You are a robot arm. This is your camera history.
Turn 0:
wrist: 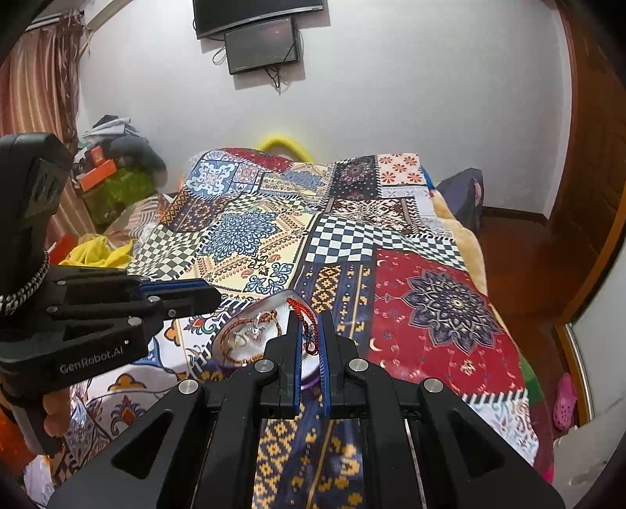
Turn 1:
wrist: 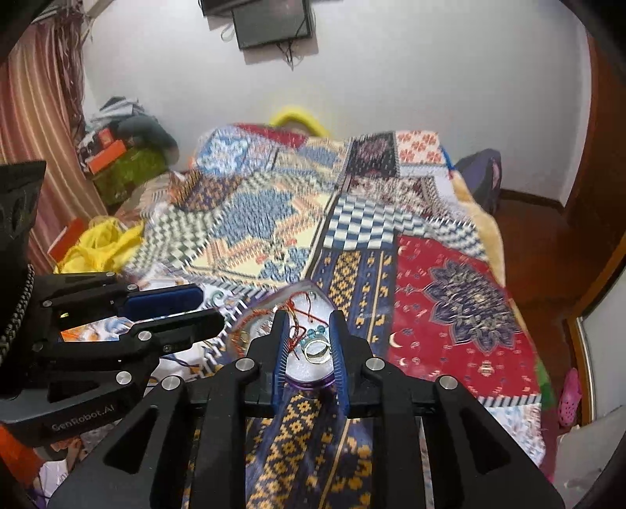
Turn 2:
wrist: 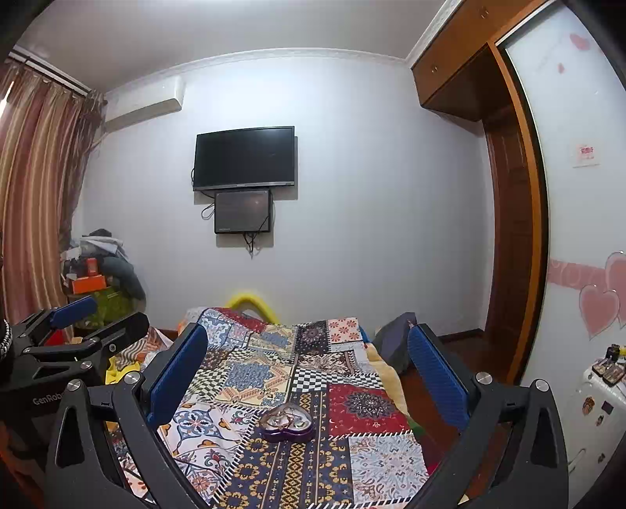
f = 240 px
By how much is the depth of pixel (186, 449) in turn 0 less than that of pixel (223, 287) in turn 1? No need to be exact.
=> 9 in
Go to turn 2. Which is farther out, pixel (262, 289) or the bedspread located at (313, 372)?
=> pixel (262, 289)
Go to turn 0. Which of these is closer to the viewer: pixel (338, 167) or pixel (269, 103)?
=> pixel (338, 167)
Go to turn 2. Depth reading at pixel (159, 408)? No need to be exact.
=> around 3 in
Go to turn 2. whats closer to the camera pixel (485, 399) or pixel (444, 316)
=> pixel (485, 399)
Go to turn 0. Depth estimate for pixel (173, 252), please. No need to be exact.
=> around 14 in
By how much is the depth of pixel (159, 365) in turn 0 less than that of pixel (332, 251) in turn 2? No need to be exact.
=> 58 in
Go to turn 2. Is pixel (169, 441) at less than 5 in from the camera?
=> no
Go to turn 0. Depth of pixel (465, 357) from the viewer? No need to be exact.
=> around 6 in
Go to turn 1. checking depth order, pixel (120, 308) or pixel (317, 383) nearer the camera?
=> pixel (120, 308)
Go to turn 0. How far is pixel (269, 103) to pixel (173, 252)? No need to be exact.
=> around 47 in
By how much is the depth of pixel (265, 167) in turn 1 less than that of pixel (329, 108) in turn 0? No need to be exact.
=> 23 in
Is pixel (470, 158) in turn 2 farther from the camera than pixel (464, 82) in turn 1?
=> yes
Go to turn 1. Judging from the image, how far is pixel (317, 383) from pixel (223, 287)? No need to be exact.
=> around 7 in
